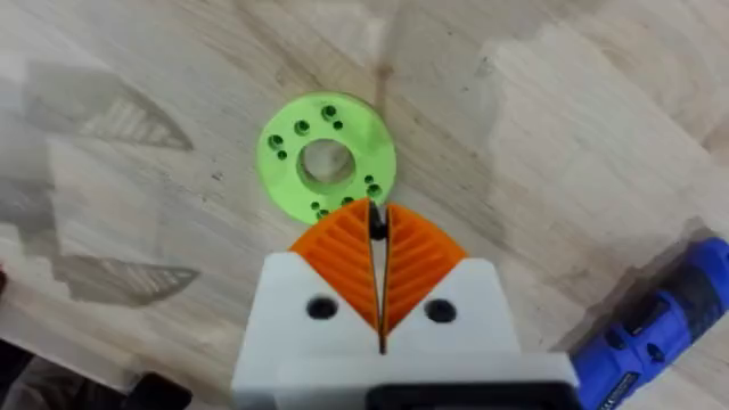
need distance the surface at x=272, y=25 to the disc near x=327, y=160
8.8 cm
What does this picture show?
A gripper with orange fingers is seen from above over a light wooden surface, with a bright green ring that has holes in it just ahead and a blue and black tool off to the right.
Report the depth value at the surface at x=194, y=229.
30.4 cm
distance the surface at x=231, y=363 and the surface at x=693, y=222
37.9 cm
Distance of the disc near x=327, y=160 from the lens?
27.7 cm
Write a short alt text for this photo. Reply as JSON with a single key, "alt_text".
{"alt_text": "White gripper with orange ribbed fingers above a wooden surface, with a green ring and a blue tool nearby"}
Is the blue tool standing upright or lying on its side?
The blue tool is lying on its side.
